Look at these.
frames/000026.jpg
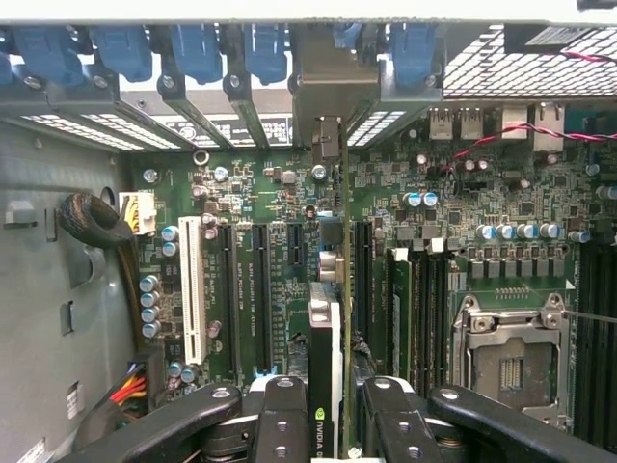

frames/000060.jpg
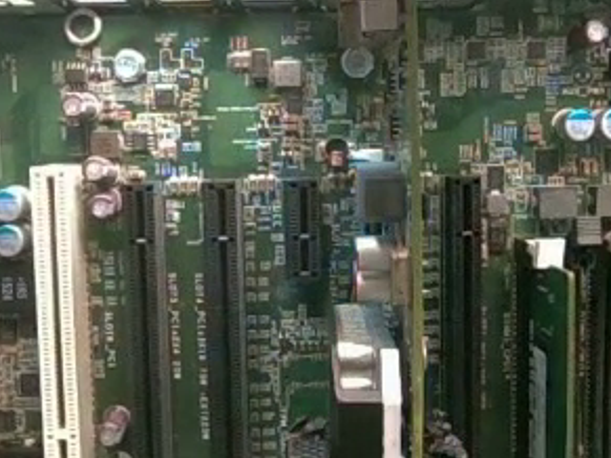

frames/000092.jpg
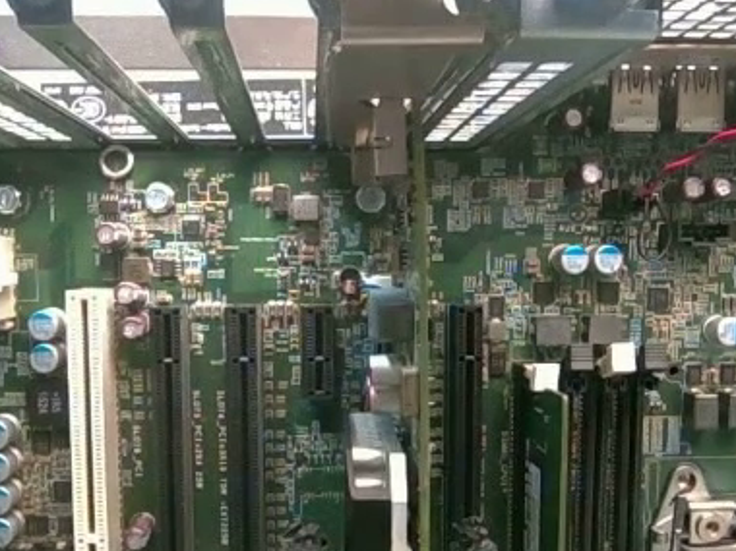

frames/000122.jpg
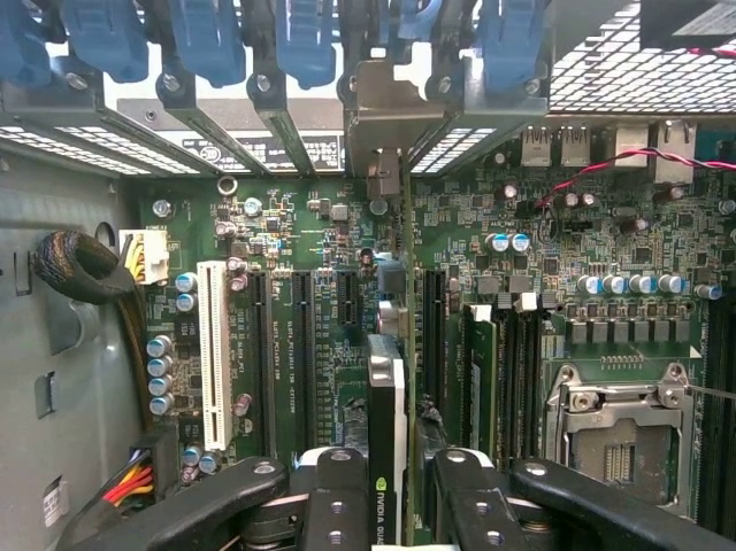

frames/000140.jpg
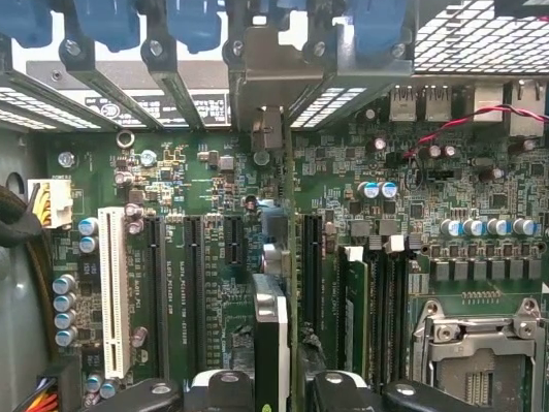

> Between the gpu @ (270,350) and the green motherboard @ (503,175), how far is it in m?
0.170 m
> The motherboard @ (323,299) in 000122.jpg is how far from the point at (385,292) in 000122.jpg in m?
0.056 m
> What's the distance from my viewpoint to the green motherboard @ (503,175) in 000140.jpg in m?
0.225 m
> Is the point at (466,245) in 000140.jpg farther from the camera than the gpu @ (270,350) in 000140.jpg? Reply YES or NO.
YES
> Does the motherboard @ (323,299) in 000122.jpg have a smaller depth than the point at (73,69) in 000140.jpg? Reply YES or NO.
NO
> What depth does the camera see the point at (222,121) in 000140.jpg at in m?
0.203 m
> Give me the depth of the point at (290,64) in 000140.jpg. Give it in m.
0.107 m
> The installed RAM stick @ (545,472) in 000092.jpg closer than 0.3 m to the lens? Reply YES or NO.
YES
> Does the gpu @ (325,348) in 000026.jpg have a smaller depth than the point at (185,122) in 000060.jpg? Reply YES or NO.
YES
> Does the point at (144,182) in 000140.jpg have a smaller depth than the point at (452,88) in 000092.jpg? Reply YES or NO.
NO
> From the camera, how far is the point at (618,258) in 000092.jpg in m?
0.213 m
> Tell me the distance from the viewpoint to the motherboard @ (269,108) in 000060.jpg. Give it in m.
0.213 m
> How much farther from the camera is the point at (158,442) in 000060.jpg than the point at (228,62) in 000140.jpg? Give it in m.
0.116 m
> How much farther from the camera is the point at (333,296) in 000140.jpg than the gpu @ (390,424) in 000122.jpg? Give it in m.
0.084 m
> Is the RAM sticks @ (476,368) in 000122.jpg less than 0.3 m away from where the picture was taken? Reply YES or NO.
YES
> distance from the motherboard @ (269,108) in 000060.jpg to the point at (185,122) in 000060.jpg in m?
0.022 m
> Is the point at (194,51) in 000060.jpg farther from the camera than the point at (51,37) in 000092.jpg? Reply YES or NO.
YES
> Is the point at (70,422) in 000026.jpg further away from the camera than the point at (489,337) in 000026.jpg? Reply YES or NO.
NO
